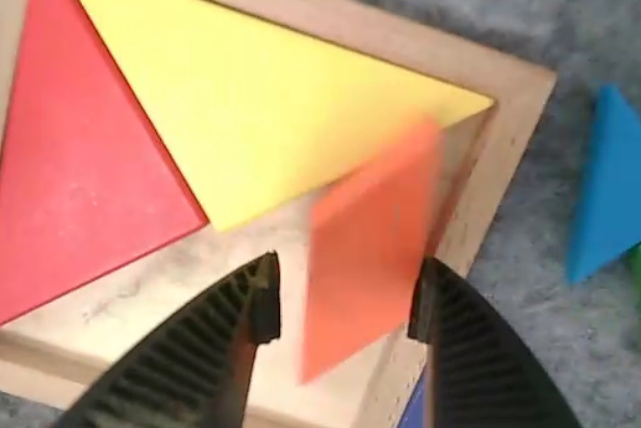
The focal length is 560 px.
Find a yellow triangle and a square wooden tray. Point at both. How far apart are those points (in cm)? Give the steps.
Yellow triangle: at (258, 111), depth ≈ 12.6 cm
Square wooden tray: at (295, 17), depth ≈ 12.0 cm
Offset in the image plane ≈ 2.1 cm
Depth offset = 12.6 − 12.0 = 0.6 cm
Distance = √(offset in the image plane² + depth offset²) = √(2.1² + 0.6²) = 2.2 cm
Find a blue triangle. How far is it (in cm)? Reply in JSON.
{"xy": [630, 176], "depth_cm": 12.7}
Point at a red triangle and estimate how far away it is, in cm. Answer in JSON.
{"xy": [72, 185], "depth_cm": 13.3}
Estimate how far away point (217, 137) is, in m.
0.128
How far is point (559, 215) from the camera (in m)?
0.140
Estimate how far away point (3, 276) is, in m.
0.140
